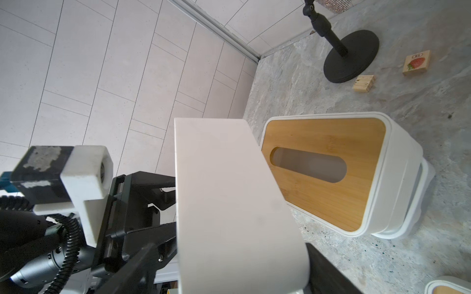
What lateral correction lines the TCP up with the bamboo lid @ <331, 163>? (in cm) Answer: right 12.7
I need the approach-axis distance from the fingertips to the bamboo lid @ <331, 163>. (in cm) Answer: 11.7
